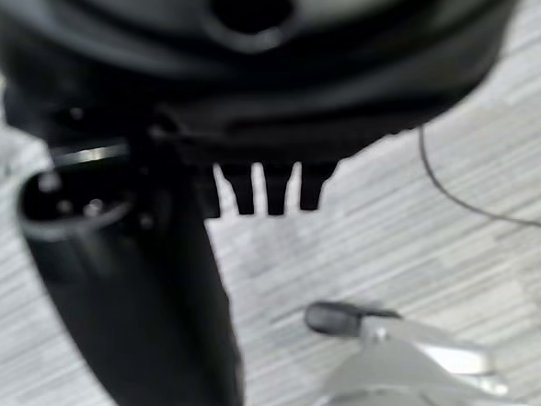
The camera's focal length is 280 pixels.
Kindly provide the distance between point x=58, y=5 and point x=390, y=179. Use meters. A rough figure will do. About 0.63 meters, straight-line.
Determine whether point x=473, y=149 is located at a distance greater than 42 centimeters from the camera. Yep
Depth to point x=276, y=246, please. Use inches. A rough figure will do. Point x=276, y=246 sits about 25 inches away.
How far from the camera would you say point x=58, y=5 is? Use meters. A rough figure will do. Somewhere near 0.04 meters.
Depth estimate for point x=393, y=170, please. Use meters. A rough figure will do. I'd say 0.60 meters.
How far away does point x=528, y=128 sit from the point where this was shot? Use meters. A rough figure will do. It's roughly 0.57 meters from the lens.
